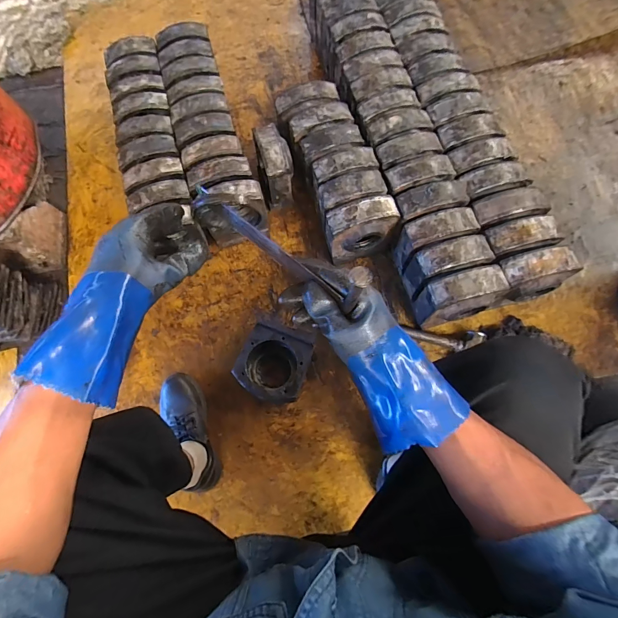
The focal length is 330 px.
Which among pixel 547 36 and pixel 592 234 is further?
pixel 547 36

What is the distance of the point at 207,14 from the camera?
1.256 metres

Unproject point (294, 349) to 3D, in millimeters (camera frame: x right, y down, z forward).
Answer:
(-40, 100, 815)

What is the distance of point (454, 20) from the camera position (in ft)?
3.950

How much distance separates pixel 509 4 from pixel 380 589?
5.976 feet

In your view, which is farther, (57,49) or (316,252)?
(57,49)

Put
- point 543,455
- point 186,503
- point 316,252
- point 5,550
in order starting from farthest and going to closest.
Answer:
point 316,252 → point 186,503 → point 543,455 → point 5,550

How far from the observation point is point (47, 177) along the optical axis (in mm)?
1049

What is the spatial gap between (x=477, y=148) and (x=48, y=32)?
157.2 cm

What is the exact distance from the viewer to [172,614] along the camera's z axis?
34.7 centimetres

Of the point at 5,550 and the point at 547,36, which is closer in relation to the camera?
the point at 5,550

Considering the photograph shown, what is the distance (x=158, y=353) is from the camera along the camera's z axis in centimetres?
86.9

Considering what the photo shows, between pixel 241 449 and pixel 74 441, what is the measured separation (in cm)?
55.8

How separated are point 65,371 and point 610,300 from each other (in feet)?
4.093

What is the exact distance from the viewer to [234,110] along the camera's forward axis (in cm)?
110.7

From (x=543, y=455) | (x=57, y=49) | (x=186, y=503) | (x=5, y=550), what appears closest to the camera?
(x=5, y=550)

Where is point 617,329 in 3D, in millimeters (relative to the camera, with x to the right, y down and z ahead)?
(808, 53, 927)

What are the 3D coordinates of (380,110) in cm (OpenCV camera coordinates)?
(18.3, -52.0, 87.6)

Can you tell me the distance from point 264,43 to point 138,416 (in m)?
1.330

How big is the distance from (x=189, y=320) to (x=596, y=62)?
1.651 metres

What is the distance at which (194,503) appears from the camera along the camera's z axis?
76.4 cm

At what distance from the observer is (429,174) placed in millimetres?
811

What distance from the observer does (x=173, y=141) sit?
34.33 inches
